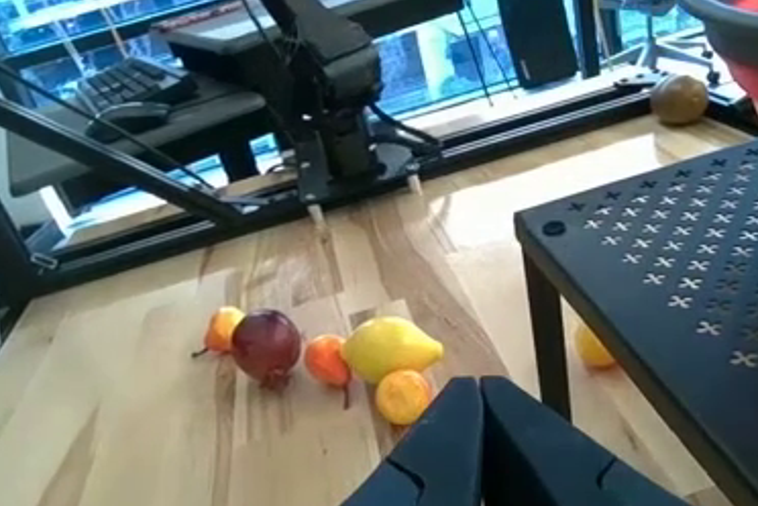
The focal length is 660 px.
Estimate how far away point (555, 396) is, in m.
0.324
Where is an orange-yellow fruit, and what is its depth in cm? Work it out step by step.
Position in the image: (404, 394)
Opposite edges: (383, 416), (423, 375)
Span in pixels = sqrt((423 - 383)^2 + (416 - 375)^2) = 57 px
Actual span ≈ 3.3 cm
Distance = focal length * actual span / span in pixels = 660 * 3.3 / 57 = 38.2 cm
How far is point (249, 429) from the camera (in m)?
0.419
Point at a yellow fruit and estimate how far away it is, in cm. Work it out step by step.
Position in the image: (386, 347)
Opposite edges: (346, 358), (426, 336)
Span in pixels = sqrt((426 - 346)^2 + (358 - 336)^2) = 83 px
Actual span ≈ 5.2 cm
Distance = focal length * actual span / span in pixels = 660 * 5.2 / 83 = 41.3 cm
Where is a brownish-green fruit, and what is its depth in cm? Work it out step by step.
Position in the image: (681, 98)
Opposite edges: (651, 99), (708, 99)
Span in pixels = 708 - 651 = 57 px
Actual span ≈ 5.5 cm
Distance = focal length * actual span / span in pixels = 660 * 5.5 / 57 = 63.7 cm
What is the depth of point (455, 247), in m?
0.564
